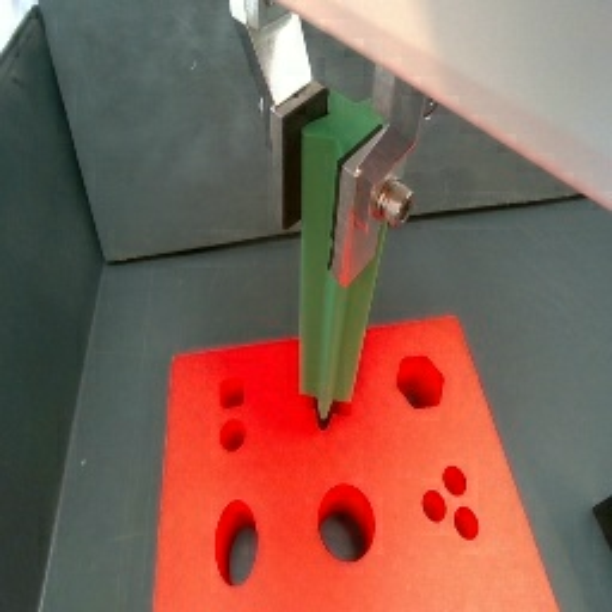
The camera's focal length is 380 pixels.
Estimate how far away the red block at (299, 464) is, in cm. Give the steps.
True size ≈ 22.8 cm
Edges: (166, 464), (508, 464)
Size in pixels = 508 - 166 = 342 px
Depth = focal length * true size / size in pixels = 380 * 22.8 / 342 = 25.3 cm
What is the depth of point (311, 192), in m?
0.136
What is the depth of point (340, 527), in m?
0.268
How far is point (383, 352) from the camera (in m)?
0.289
